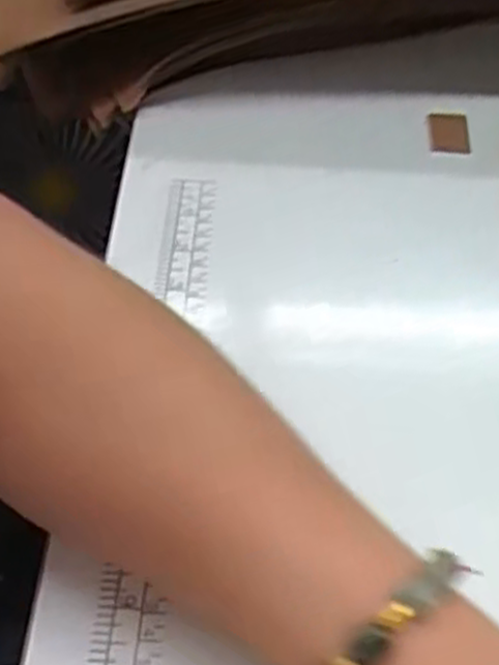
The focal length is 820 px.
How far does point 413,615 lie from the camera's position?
19.8 cm

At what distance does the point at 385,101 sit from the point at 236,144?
0.269 ft

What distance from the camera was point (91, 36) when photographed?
0.439m

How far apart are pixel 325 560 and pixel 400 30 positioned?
0.353 m

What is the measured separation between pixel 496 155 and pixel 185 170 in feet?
0.518

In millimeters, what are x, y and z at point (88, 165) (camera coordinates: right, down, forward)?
(-106, -106, 576)

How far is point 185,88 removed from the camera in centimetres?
46.1

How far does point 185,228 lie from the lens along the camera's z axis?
1.296 feet

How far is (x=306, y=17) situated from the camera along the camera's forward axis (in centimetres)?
44.9

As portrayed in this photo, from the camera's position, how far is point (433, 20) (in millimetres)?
482

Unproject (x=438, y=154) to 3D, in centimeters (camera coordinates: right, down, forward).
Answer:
(9.6, -8.7, 43.4)

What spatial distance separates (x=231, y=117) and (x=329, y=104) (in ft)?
0.176

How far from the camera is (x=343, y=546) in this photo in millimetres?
214

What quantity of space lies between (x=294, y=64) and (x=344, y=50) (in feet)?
0.093

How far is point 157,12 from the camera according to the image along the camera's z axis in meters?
0.437

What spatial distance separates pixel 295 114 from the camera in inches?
18.51

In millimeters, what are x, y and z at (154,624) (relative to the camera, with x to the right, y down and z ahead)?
(-31, 96, 259)
